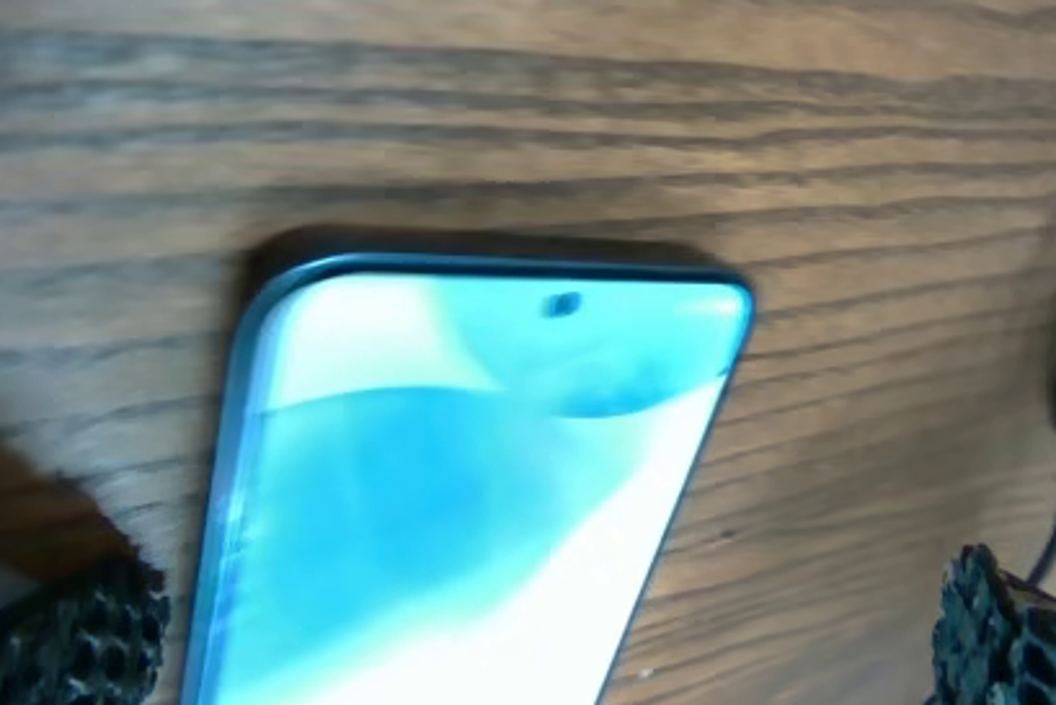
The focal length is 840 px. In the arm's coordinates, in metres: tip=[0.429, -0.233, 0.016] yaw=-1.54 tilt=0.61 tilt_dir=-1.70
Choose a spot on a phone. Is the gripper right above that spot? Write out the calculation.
Phone: at (478, 373)
Spot straight below the gripper: (458, 497)
Error right in the image ≈ 0.005 m
Error up in the image ≈ 0.019 m
Image right, in the arm's axes = (cos(yaw), sin(yaw)) = (cos(-1.54), sin(-1.54)) = (0.031, -1.000)
Image up, in the arm's axes = (-sin(yaw), cos(yaw)) = (1.000, 0.031)
Move = error right · image right + error up · image up = 0.005 · (0.031, -1.000) + 0.019 · (1.000, 0.031) = (0.019, -0.004) m
Goal = tip + move = (0.429, -0.233) + (0.019, -0.004) = (0.448, -0.237) m
Distance to move = √(0.019² + (-0.004)²) = 0.019 m
Lined up (within 0.02 m)? 0.019 < 0.02, so yes
